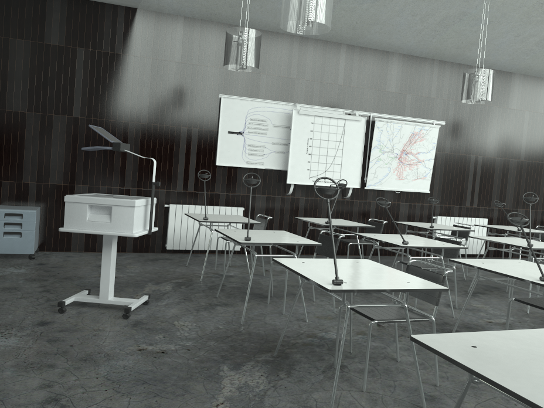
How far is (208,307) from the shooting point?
455 centimetres

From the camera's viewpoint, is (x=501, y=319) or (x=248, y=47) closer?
(x=501, y=319)

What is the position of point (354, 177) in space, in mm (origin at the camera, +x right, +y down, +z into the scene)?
(1247, -395, 7837)

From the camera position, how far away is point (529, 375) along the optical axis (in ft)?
4.98

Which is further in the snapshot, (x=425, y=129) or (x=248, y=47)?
(x=425, y=129)

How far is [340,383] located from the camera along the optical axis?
3059 mm

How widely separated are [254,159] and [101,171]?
2086 millimetres

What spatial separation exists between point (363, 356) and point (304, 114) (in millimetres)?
4594

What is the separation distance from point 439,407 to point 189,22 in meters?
5.99

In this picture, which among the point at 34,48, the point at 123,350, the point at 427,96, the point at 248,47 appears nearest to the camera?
the point at 123,350

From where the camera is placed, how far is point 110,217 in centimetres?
400

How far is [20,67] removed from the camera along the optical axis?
21.3 ft

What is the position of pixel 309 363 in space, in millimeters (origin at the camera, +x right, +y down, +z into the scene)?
(244, 1027, 3359)

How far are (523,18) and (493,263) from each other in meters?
5.10

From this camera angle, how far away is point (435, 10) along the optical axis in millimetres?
7109

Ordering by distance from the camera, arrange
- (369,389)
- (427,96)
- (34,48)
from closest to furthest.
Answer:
(369,389)
(34,48)
(427,96)

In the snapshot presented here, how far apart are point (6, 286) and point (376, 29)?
19.1 ft

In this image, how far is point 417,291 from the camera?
8.75ft

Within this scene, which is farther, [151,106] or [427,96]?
[427,96]

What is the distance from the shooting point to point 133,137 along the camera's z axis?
6.97 m

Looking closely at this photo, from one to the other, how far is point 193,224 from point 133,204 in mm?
3359

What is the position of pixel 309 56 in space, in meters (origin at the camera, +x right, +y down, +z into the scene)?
(0.57, -2.20, 7.73)

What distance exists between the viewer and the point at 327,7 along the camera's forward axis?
360 cm
